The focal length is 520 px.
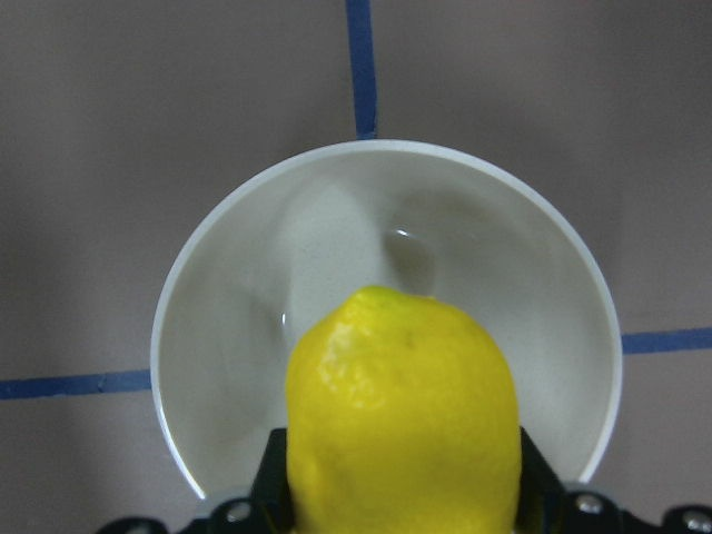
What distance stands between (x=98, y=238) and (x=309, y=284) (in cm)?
10.0

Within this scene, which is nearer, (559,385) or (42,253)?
(559,385)

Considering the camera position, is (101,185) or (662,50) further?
(101,185)

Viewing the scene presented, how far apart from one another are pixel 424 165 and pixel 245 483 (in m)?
0.13

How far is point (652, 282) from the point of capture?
0.23 meters

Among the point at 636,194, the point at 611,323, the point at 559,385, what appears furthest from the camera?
the point at 636,194

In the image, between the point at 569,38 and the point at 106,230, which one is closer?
the point at 569,38

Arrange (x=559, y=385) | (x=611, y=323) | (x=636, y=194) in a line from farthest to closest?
(x=636, y=194)
(x=559, y=385)
(x=611, y=323)

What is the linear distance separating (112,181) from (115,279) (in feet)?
0.15

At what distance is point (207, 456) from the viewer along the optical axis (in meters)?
0.18

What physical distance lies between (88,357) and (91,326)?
0.052 ft

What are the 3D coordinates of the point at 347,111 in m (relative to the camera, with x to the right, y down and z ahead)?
(-0.005, -0.066, 0.221)

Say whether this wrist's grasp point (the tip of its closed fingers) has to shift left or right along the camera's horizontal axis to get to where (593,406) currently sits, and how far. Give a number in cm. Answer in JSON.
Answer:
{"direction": "right", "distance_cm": 6.5}

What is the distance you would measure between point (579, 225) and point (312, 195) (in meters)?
0.12

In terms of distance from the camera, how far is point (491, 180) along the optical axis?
156mm

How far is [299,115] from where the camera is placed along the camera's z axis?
0.22 m

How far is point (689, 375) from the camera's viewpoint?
234mm

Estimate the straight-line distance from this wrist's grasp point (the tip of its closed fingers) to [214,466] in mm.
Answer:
68

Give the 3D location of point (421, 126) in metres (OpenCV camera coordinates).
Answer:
(0.027, -0.060, 0.220)

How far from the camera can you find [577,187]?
22.1 centimetres

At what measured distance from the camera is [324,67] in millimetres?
218

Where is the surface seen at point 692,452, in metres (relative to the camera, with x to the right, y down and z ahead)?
(0.156, 0.087, 0.240)

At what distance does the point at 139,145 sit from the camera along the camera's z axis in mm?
228

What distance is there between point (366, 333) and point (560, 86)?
14.6 cm

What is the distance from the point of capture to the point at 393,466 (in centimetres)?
12.7

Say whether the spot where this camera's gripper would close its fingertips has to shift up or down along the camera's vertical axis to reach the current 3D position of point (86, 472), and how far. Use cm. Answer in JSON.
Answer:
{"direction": "down", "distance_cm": 4.6}

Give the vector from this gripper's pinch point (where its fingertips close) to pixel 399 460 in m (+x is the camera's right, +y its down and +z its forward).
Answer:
(-0.002, -0.010, -0.033)
